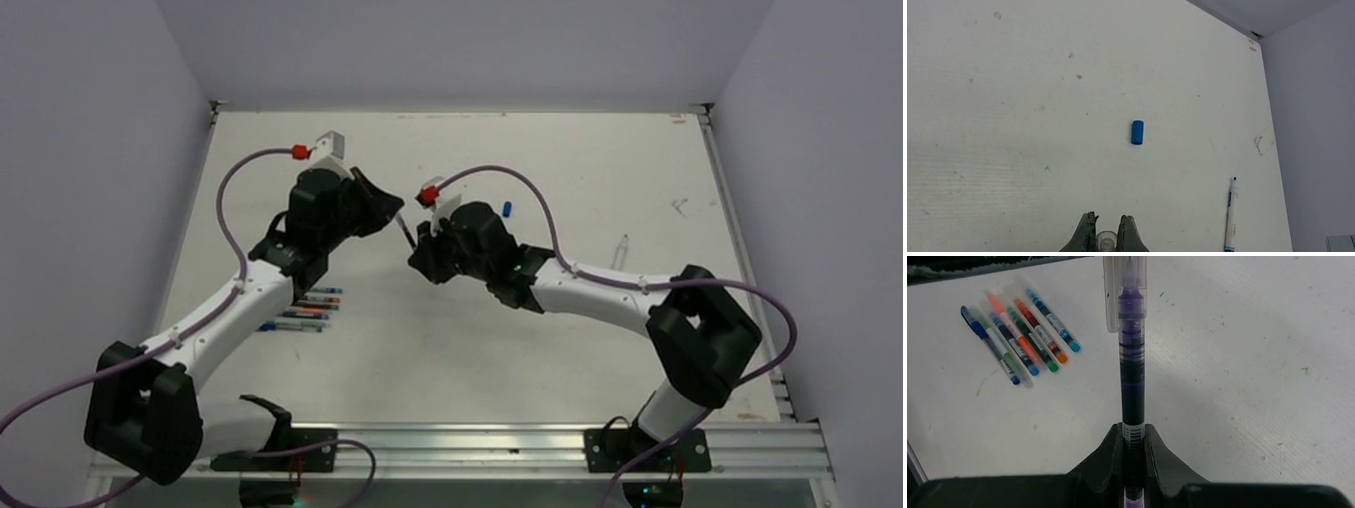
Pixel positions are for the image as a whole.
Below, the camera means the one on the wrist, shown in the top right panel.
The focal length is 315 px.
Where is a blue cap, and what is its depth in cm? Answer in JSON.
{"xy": [1138, 132], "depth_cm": 42.4}
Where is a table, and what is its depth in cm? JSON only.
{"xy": [992, 134], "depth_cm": 30.6}
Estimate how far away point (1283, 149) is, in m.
0.769
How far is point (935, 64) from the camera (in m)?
0.283
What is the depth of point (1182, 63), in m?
0.538
